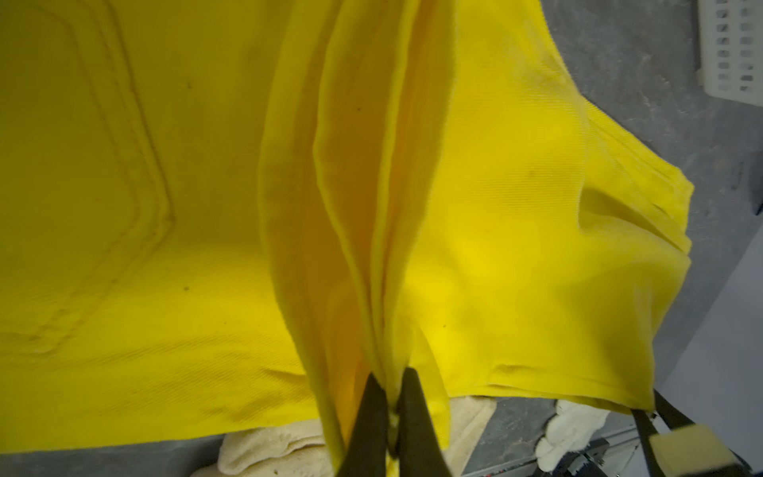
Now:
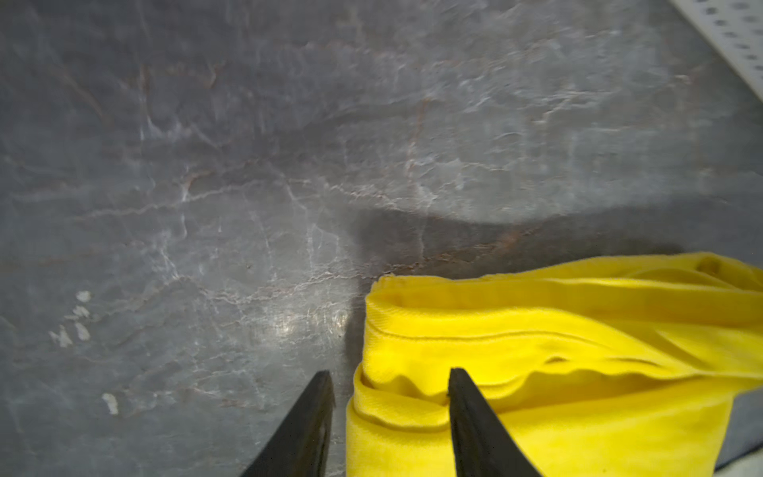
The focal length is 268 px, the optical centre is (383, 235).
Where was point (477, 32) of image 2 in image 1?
out of view
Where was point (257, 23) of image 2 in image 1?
out of view
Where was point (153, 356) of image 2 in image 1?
out of view
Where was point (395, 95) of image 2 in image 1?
out of view
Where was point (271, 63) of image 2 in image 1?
out of view
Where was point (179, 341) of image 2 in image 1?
out of view
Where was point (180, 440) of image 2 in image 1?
out of view
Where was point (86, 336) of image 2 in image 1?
out of view
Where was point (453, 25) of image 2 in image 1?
out of view
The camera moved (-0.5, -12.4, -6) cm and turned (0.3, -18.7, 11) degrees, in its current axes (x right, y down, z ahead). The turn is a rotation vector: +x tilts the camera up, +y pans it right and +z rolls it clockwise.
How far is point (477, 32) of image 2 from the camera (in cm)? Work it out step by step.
In image 1: out of view, so can't triangulate
Depth by eye ≈ 14.7 cm
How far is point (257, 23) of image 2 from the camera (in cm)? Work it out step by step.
In image 1: out of view, so can't triangulate
Depth by eye ≈ 13.0 cm
